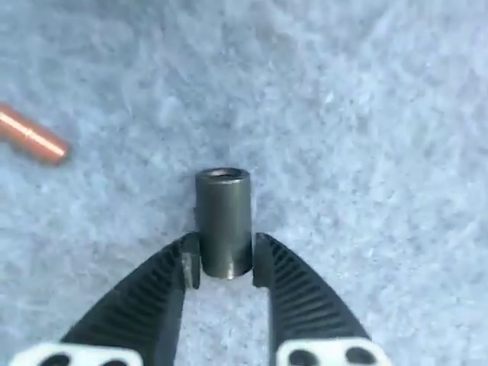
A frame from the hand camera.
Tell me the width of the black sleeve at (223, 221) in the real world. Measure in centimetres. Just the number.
1.8
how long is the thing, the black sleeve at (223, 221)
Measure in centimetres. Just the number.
3.7
